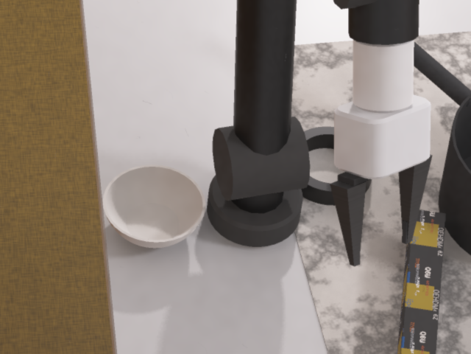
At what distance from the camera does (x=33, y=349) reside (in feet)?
10.229

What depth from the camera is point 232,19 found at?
2.465 m

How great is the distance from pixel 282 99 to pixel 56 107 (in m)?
1.404

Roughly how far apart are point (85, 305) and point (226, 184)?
3.461ft

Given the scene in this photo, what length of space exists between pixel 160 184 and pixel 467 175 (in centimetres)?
34.4

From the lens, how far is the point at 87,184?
11.013 ft

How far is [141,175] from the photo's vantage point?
2.242m

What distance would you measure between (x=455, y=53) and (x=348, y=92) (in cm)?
15.6

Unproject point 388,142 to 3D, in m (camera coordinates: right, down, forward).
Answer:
(0.134, -0.030, 1.749)

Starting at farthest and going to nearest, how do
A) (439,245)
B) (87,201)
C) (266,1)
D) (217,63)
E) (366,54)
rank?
1. (87,201)
2. (217,63)
3. (439,245)
4. (266,1)
5. (366,54)

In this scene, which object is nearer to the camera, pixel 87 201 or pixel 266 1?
pixel 266 1

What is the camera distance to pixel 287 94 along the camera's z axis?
6.942 ft

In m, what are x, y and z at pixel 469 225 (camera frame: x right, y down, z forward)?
(0.258, 0.053, 2.211)

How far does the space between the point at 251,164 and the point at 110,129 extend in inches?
9.70

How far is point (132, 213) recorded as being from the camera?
2236mm

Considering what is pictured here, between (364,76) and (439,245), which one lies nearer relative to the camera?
(364,76)

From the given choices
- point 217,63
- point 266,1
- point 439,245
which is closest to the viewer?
point 266,1

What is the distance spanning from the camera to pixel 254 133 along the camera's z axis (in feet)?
6.991

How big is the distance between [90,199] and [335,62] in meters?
0.992

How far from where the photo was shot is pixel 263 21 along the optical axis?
204.7 cm

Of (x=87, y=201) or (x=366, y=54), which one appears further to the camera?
(x=87, y=201)

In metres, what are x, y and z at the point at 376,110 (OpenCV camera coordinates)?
(0.123, -0.057, 1.752)

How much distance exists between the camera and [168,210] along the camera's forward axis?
2.244 m
